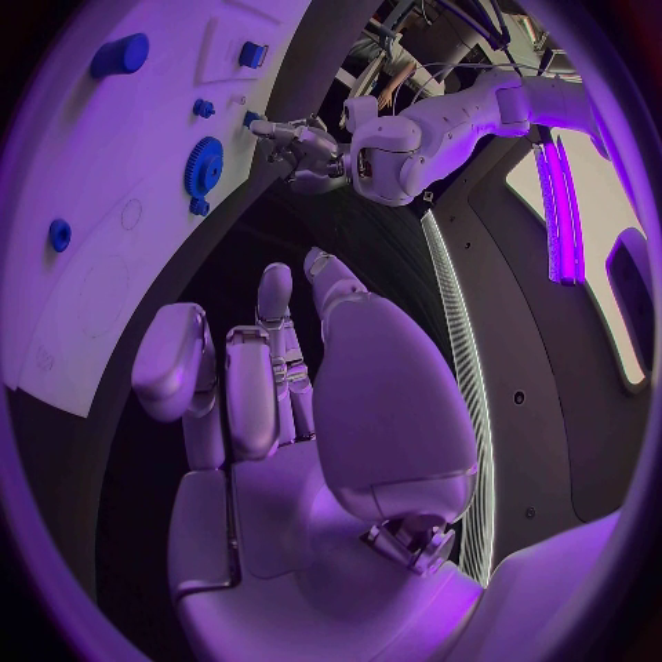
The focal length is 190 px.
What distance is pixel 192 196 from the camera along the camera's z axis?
158 millimetres

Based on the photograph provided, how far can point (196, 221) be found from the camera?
0.198 m

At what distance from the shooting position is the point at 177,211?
152 mm

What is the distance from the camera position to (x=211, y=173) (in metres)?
0.155

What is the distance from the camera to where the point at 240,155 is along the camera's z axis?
21.8 cm

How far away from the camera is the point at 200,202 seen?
0.173 metres

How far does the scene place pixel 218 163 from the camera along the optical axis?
0.158m

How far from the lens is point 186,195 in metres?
0.154
